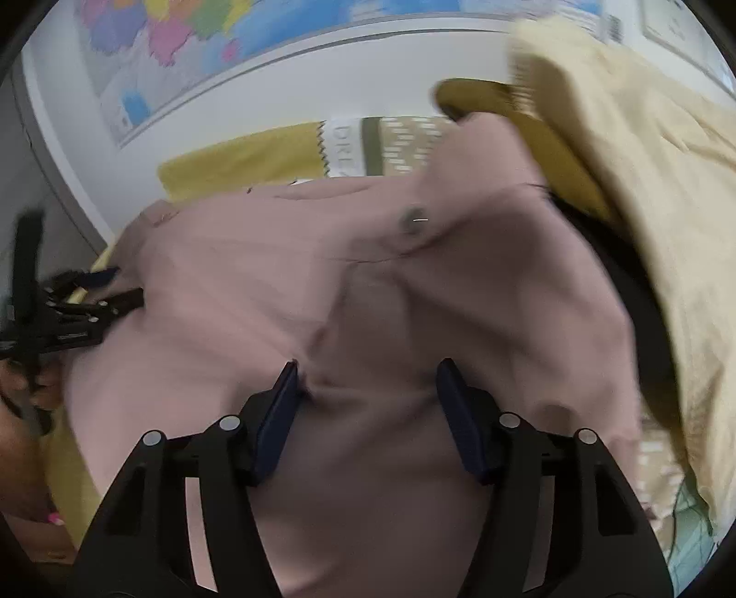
Which lies at a shorter distance from the camera: the spot at <324, 307> or the spot at <328, 104>?
The spot at <324, 307>.
Camera distance of the spot at <184, 406>, in centimetres? A rough figure will do. Spell it out.
Twelve centimetres.
Distance of the spot at <166, 151> from the lens, in centimetres? A rough figure will do. Spell it out.
Forty-three centimetres.
Give me the depth of the spot at <336, 426>. Give it in centimetres. A rough figure will do. Spell it out.
Ten centimetres.
does the spot at <269, 448> sit closer to the lens than the spot at <147, 172> does
Yep.
